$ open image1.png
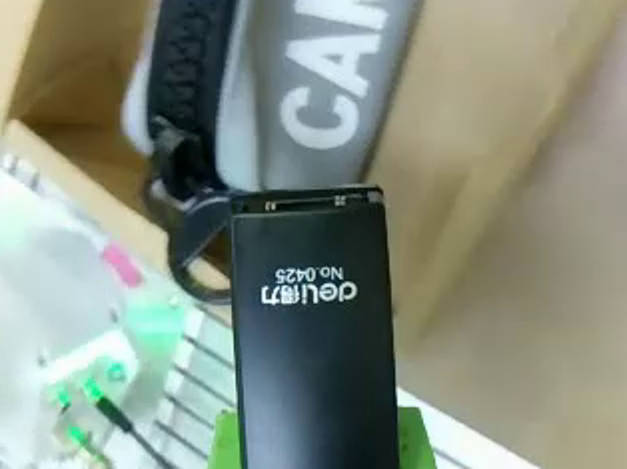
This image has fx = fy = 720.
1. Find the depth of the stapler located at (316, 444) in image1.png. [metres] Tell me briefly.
Close to 0.114 metres.
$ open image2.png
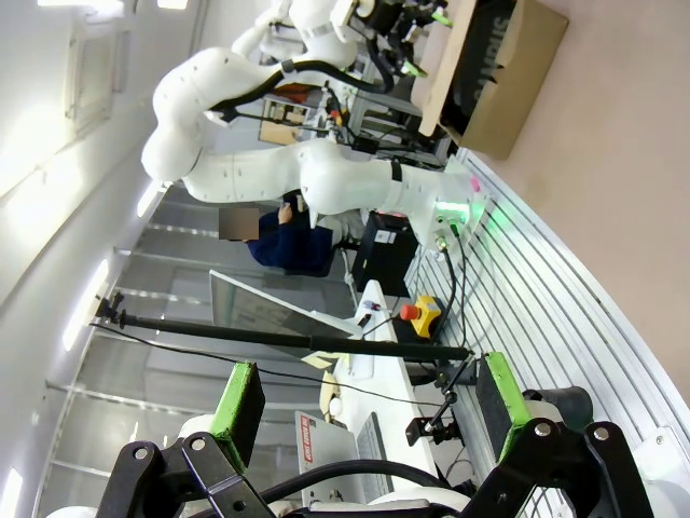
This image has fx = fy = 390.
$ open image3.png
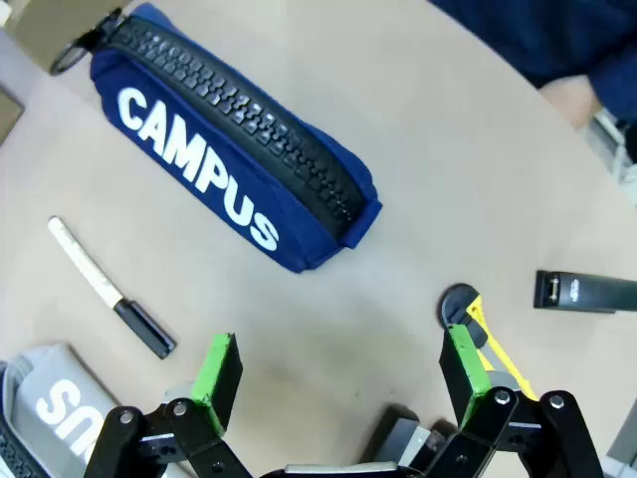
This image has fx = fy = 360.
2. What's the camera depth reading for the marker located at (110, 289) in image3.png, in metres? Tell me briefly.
Its depth is about 0.227 metres.
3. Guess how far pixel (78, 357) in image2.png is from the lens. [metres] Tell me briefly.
2.553 metres.
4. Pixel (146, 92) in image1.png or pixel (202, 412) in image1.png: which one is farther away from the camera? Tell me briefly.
Pixel (202, 412) in image1.png, by depth.
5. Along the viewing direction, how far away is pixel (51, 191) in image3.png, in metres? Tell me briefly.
Looks like 0.230 metres.
